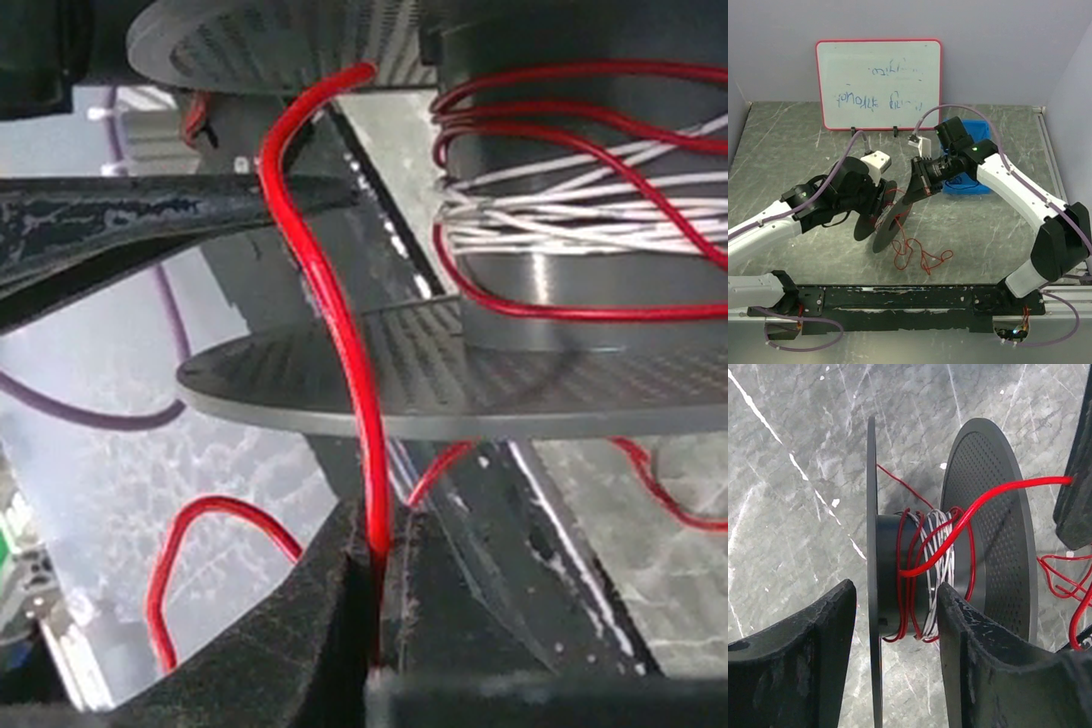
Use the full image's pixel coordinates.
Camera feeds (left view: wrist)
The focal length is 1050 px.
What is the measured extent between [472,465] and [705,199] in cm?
25.6

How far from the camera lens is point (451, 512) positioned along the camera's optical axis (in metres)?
0.436

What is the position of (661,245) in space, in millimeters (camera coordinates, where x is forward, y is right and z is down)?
(181, 52, -21)

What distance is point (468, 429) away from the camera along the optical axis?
0.496ft

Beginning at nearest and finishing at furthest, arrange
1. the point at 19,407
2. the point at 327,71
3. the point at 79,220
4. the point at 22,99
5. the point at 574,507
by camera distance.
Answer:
1. the point at 79,220
2. the point at 327,71
3. the point at 574,507
4. the point at 22,99
5. the point at 19,407

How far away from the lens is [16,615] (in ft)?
2.790

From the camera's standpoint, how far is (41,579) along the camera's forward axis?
820 mm

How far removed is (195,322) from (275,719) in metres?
0.509

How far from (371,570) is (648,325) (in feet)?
0.288

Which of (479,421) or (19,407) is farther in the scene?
(19,407)

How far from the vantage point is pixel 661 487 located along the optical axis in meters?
0.352

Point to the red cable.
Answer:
(325, 300)

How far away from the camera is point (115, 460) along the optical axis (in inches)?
27.07

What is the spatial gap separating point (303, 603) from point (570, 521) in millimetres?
303

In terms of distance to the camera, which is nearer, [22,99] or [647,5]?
[647,5]

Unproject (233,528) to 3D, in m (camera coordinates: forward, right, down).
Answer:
(0.578, -0.070, 0.090)

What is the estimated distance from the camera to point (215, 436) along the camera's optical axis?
0.578 metres

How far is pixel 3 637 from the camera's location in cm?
87.7
